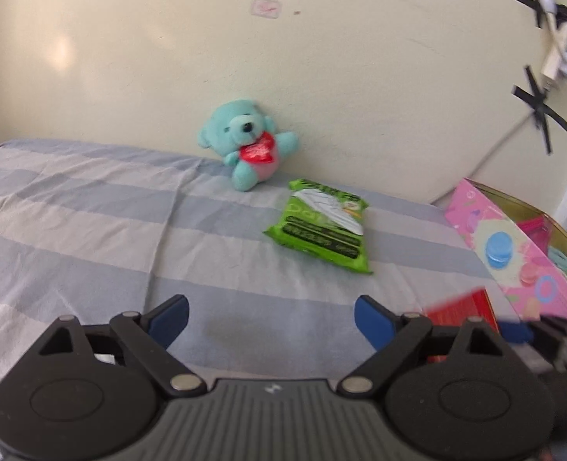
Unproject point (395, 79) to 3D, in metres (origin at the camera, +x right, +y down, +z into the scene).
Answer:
(0.149, -0.199, 0.326)

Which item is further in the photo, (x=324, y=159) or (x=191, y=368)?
(x=324, y=159)

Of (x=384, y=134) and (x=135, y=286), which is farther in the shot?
(x=384, y=134)

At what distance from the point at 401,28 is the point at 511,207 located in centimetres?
36.4

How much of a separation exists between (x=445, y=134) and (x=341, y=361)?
37.1 cm

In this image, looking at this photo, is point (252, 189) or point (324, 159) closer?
point (252, 189)

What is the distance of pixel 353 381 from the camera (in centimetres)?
6.2

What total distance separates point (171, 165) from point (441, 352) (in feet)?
1.082

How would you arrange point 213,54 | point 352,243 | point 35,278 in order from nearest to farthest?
point 35,278
point 352,243
point 213,54

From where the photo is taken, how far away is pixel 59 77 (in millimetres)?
279

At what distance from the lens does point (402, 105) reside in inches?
13.67

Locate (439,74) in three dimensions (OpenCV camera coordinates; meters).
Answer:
(0.220, -0.215, 0.318)

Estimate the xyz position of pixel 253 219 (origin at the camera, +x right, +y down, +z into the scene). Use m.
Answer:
(-0.027, -0.010, 0.266)

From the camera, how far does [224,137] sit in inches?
12.06

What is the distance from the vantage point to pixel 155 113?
1.100 ft

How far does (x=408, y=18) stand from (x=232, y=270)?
0.368 metres

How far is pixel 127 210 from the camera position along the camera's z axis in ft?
0.765

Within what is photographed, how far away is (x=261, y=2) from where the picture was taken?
0.264 meters

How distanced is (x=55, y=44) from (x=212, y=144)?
0.976ft

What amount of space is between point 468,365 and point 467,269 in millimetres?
278

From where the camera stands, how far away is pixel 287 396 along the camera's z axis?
57mm

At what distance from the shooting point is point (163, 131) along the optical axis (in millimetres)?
350

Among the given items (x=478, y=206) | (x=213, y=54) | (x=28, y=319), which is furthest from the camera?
(x=478, y=206)
